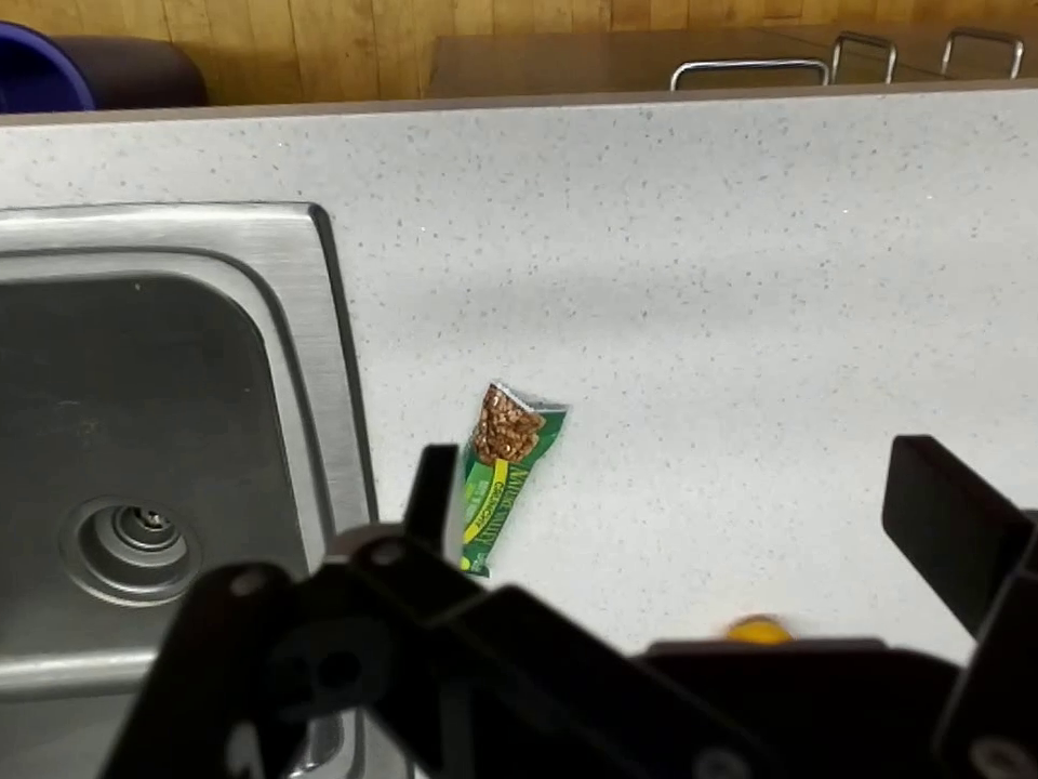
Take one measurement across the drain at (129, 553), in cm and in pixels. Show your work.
Real size ~ 11.2 cm
Edges: (60, 542), (199, 564)
Size in pixels = sqrt((199 - 60)**2 + (564 - 542)**2) = 141 px
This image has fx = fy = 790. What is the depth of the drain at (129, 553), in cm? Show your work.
Distance = focal length * real size / size in pixels = 790 * 11.2 / 141 = 62.8 cm
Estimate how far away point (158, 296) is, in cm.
55.5
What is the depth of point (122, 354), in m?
0.574
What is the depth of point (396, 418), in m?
0.471
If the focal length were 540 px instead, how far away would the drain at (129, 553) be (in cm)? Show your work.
Distance = focal length * real size / size in pixels = 540 * 11.2 / 141 = 42.9 cm
